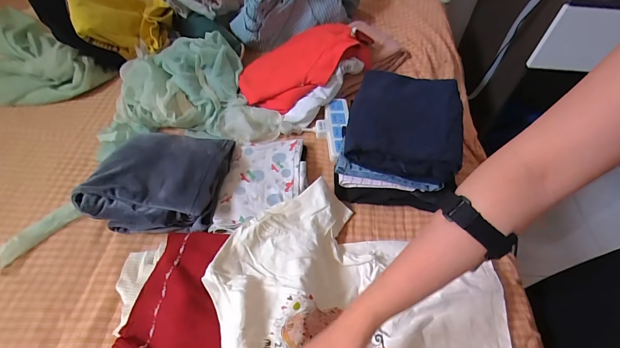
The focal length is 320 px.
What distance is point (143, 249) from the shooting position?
1.946ft

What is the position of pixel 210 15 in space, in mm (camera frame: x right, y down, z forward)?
(-279, -446, 898)

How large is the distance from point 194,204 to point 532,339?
0.619 m

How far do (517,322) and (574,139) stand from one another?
0.413 metres

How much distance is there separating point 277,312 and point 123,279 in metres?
0.275

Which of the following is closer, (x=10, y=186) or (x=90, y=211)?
(x=90, y=211)

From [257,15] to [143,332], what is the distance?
0.745 metres

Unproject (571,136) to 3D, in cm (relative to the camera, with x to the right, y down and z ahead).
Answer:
(21.3, -3.1, 24.8)

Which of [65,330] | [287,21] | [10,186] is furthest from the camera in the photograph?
[287,21]

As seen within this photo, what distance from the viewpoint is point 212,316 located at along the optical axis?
18.06 inches

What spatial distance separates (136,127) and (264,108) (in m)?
0.291

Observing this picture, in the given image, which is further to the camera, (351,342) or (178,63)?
(178,63)

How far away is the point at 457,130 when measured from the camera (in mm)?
578

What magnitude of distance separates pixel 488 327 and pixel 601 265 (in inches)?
9.69

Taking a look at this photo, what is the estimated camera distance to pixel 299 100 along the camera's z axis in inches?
30.36

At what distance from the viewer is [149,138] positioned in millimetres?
619

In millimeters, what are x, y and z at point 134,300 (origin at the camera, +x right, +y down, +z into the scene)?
(-275, 199, 512)

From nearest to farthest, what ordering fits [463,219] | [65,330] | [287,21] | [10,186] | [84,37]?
[463,219] < [65,330] < [10,186] < [84,37] < [287,21]

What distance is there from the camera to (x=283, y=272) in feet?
1.669

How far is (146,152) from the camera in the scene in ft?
1.954

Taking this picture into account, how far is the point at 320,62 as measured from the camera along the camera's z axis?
766 millimetres

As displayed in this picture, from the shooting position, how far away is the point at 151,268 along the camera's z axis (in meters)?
0.553

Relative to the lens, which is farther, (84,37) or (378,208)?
(84,37)
